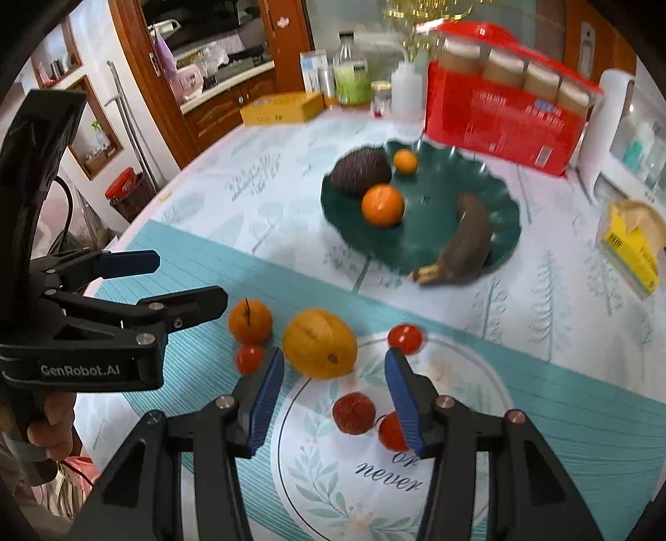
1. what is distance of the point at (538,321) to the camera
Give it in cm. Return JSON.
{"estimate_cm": 19.3}
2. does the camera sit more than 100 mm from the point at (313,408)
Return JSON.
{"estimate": true}
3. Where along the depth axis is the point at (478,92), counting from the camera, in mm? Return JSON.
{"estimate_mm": 243}
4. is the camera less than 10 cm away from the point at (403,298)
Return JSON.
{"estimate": false}
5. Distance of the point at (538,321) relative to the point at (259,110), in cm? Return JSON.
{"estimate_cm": 64.2}
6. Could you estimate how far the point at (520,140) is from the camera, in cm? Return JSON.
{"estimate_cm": 27.9}
